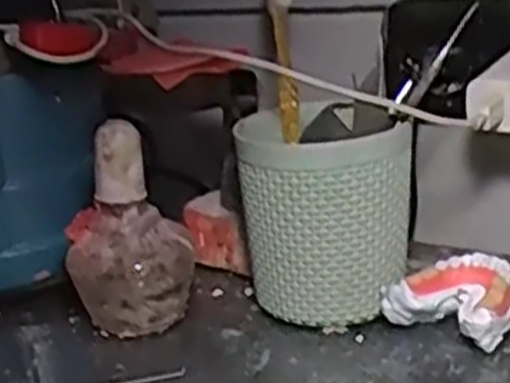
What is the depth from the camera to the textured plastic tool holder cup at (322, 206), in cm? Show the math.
Opposite edges: (275, 113), (275, 318)
Real size across the line of sight ≈ 11.7 cm
Size in the image = 318 − 113 = 205 px
Focal length ≈ 900 px
Distance from the camera = focal length × real size / size in the image = 900 × 11.7 / 205 = 51.4 cm
